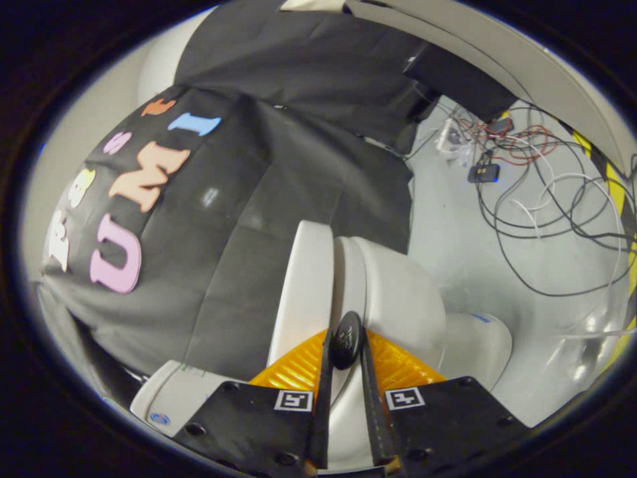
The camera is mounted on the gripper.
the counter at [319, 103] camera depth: No counter in view
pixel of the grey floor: [468, 252]
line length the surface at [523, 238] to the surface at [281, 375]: 21.2in
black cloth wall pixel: [289, 133]
